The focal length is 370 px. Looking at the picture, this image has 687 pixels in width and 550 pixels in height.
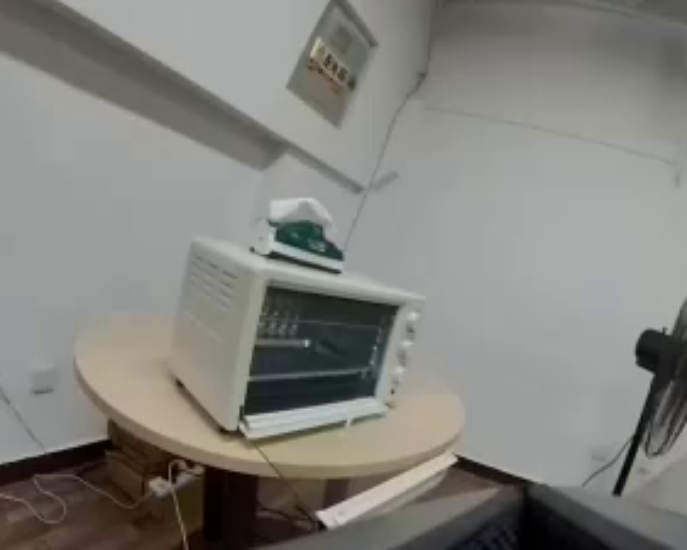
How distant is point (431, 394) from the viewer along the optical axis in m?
0.989

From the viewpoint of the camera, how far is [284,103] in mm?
1678

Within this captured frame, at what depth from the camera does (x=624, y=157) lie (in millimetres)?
1612

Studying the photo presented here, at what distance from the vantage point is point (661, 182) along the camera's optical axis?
1.488 meters

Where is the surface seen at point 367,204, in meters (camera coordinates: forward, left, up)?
(2.376, -0.140, 0.444)

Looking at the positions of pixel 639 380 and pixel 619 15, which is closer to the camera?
pixel 639 380

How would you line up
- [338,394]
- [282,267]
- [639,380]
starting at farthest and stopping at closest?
[639,380] > [338,394] > [282,267]

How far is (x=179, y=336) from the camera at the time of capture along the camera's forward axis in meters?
0.700

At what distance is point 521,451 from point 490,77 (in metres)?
2.320

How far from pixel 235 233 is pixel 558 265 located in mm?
1632

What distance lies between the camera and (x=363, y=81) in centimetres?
202.7

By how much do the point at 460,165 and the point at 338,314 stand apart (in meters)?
1.720

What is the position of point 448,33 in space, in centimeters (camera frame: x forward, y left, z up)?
(228.8, -58.1, 168.8)

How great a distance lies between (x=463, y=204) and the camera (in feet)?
6.775

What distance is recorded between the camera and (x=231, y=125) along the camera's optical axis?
1.648 meters

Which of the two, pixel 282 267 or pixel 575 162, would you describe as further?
pixel 575 162

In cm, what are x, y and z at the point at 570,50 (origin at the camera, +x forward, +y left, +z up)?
(184.0, -126.9, 149.1)

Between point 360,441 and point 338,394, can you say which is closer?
point 360,441

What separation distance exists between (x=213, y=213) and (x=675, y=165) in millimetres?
2382

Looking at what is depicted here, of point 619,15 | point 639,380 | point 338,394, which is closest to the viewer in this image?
point 338,394

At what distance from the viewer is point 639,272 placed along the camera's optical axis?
4.938 feet

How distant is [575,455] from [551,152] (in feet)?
5.839

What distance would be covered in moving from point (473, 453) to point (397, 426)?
4.829 feet
